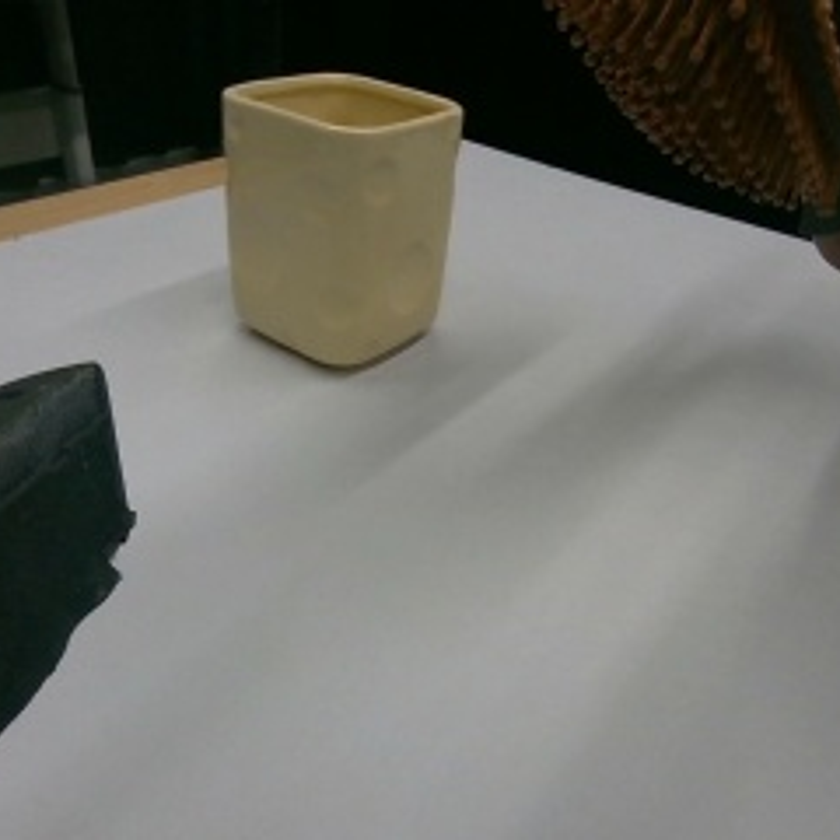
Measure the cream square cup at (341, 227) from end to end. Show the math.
Physical span: about 14.0 cm
Endpoints: (341, 75), (341, 365)
Span in the image = 365 - 75 = 290 px
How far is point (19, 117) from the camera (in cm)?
159.5
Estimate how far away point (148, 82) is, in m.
2.23
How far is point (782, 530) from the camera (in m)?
0.29
